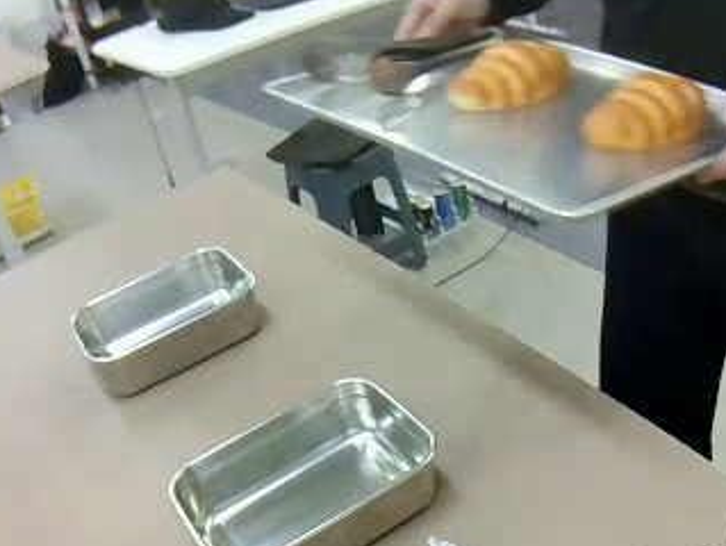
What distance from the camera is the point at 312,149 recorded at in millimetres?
2371

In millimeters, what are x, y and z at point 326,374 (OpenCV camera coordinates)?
(-34, 93, 757)

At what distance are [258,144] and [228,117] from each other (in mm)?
501

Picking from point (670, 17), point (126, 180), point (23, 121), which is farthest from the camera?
point (23, 121)

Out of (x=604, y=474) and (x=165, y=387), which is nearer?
(x=604, y=474)

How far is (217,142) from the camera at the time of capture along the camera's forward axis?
3.773 m

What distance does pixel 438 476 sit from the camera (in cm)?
62.5

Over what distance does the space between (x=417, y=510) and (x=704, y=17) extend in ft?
1.630

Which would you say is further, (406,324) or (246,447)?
(406,324)

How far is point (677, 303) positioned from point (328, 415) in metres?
0.472

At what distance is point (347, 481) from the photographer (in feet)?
2.096

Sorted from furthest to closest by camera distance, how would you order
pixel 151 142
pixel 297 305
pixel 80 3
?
pixel 80 3, pixel 151 142, pixel 297 305

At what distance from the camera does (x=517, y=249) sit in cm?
258.1

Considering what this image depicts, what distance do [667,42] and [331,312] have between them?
0.429m

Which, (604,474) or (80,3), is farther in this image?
(80,3)

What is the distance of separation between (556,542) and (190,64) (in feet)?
4.934

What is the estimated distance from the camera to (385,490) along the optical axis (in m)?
0.562

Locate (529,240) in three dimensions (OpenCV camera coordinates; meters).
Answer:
(0.530, -0.113, 2.616)

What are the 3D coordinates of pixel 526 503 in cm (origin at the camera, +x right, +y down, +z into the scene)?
(12.2, 16.8, 58.5)

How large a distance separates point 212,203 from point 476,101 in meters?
0.512

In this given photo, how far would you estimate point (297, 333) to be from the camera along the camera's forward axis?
0.824m

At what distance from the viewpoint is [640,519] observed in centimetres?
55.0

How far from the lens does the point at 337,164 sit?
2333 millimetres
